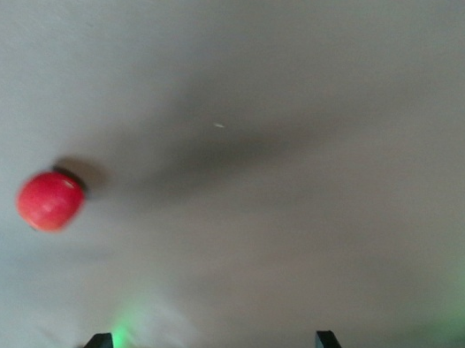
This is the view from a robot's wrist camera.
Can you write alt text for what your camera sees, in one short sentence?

A blurry view of a round red object on a plain grey surface, with the dark tips of a gripper at the bottom edge.

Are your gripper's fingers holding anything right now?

No, nothing is held between your gripper's fingers.

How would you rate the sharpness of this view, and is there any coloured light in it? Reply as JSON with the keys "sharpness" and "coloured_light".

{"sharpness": "blurry", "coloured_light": "green"}

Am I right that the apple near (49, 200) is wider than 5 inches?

nope

